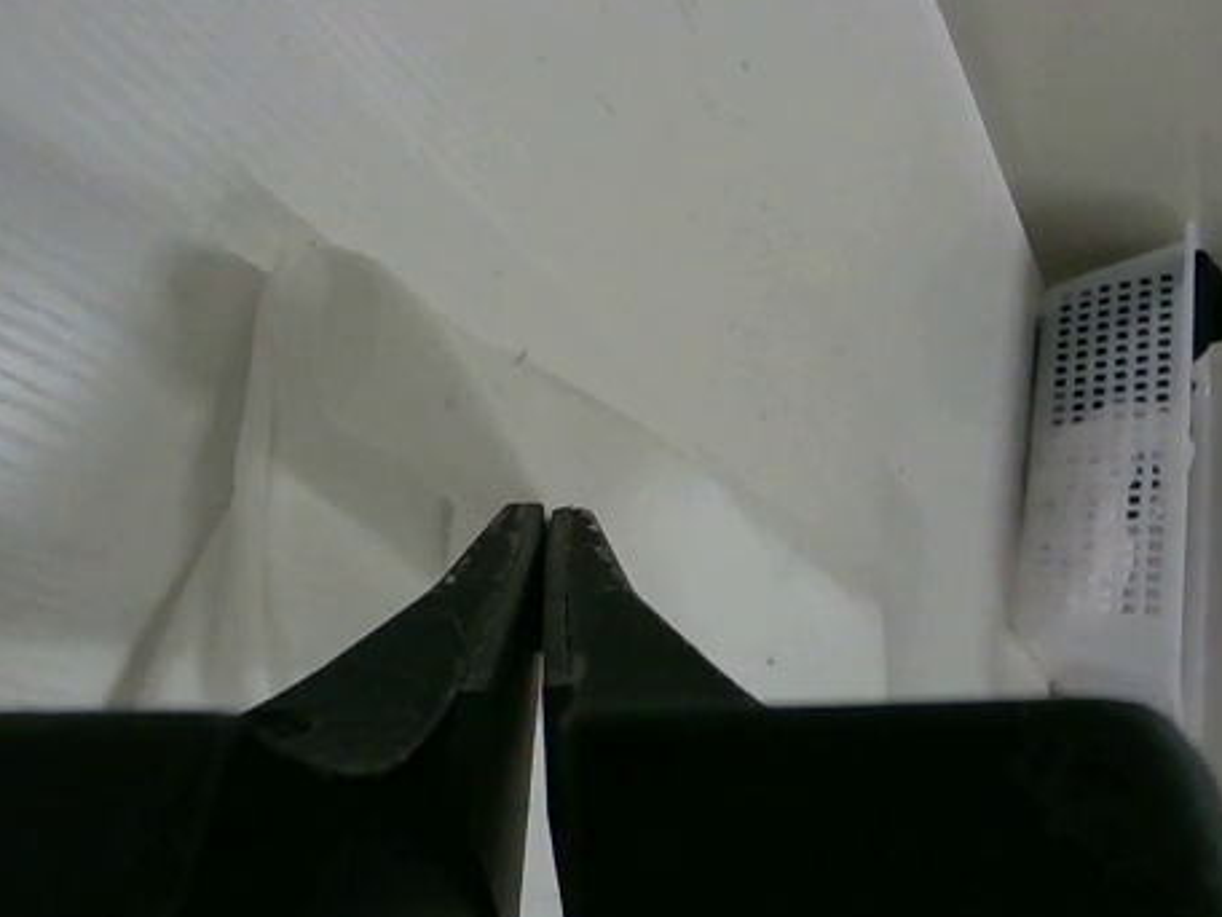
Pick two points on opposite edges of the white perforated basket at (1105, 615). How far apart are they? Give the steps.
Physical size ≈ 10.1 cm
Edges: (1031, 479), (1189, 481)
Size in the image = √((1189 − 1031)² + (481 − 479)²) = 158 px
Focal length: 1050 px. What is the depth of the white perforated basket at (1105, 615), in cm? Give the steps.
Distance = focal length × physical size ÷ size in the image = 1050 × 10.1 ÷ 158 = 67.1 cm
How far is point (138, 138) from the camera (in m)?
0.18
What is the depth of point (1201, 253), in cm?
72.1
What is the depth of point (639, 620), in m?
0.10
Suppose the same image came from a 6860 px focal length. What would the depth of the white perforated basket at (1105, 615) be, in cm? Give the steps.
Distance = focal length × physical size ÷ size in the image = 6860 × 10.1 ÷ 158 = 438.5 cm
